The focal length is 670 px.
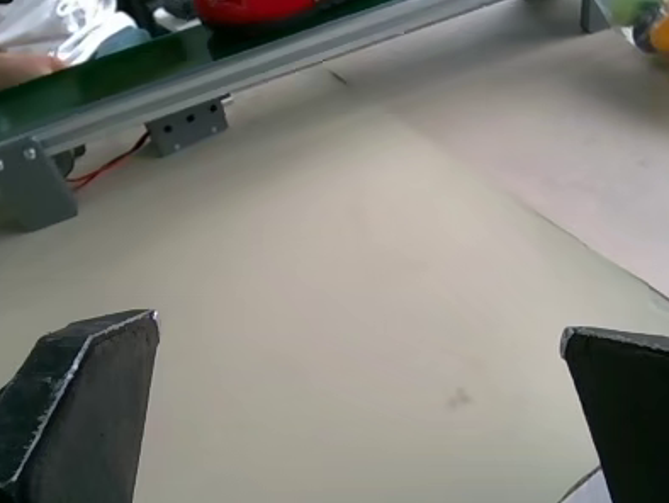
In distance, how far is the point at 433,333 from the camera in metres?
0.335

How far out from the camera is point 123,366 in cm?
8.4

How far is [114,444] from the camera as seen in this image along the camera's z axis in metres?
0.078

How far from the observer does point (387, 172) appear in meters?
0.462

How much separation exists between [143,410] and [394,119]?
441 mm

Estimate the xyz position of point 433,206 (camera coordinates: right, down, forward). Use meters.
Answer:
(0.061, -0.027, 0.421)

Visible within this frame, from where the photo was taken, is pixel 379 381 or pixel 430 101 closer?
pixel 379 381

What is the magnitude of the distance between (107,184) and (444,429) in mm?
342

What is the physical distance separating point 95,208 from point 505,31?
1.178ft

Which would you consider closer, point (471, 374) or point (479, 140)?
point (471, 374)

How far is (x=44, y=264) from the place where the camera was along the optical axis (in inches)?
18.06

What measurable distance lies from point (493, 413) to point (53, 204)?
33.8 cm

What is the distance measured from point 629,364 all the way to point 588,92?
1.428ft

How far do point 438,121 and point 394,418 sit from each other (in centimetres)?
26.5

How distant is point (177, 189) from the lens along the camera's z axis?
49.5cm

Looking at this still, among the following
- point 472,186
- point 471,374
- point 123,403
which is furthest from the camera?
point 472,186

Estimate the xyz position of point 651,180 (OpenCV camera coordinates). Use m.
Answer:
(0.180, -0.040, 0.390)

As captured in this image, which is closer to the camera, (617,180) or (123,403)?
(123,403)

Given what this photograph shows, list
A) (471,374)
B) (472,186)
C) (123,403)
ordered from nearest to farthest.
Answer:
1. (123,403)
2. (471,374)
3. (472,186)

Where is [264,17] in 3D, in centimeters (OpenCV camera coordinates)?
(-4.6, -15.0, 44.6)

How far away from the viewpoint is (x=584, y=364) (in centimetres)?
9.8

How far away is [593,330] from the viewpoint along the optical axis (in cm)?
10.0

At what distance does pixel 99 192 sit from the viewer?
50.8cm
